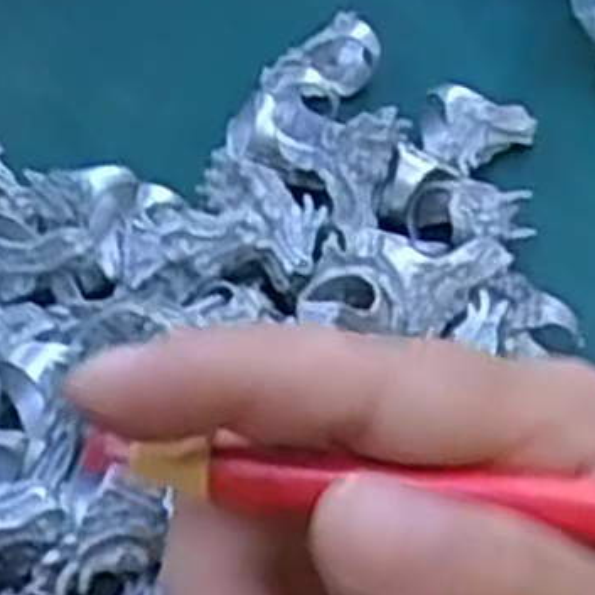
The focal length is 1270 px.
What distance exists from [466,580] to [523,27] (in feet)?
1.065

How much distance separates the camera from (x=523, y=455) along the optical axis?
189 mm

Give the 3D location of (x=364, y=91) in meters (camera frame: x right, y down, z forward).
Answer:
(0.024, -0.073, 0.449)

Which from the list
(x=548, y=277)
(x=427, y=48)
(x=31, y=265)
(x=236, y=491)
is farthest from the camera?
(x=427, y=48)

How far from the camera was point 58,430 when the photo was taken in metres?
0.299

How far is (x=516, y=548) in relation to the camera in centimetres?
17.5

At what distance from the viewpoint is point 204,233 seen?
0.351m

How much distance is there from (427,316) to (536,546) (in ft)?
0.551

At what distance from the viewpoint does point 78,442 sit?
300 mm

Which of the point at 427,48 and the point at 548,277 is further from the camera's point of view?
the point at 427,48

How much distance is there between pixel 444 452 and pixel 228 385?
0.112ft

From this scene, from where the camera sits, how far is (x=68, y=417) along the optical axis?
299 millimetres

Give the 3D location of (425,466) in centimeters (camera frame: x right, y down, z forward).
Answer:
(1.8, 2.4, 18.6)

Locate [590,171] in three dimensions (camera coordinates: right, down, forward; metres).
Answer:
(0.096, -0.041, 0.414)

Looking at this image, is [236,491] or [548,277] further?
[548,277]

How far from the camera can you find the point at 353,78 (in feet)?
1.476

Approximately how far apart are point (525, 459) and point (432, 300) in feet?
0.512

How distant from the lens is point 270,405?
0.585 ft

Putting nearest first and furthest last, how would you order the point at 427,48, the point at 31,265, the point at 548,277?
the point at 31,265 → the point at 548,277 → the point at 427,48

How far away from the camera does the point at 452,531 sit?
0.567 ft

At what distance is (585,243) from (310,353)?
231mm

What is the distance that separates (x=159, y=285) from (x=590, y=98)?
175 millimetres
